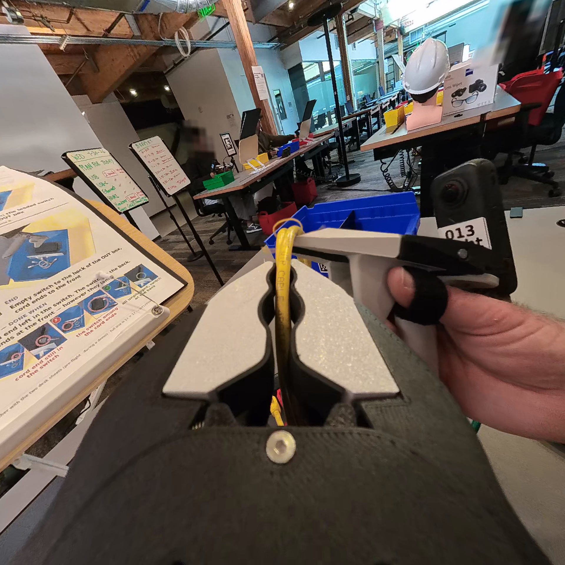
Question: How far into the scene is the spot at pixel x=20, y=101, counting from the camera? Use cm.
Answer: around 304.6 cm

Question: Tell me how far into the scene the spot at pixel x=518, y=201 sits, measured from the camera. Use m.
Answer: around 1.874 m

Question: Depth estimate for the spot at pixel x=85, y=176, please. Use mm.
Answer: around 1119 mm

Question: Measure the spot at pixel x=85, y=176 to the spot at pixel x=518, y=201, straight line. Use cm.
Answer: around 289.5 cm

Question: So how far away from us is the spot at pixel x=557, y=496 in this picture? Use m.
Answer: around 0.192 m

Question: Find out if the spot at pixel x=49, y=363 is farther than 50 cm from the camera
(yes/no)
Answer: no

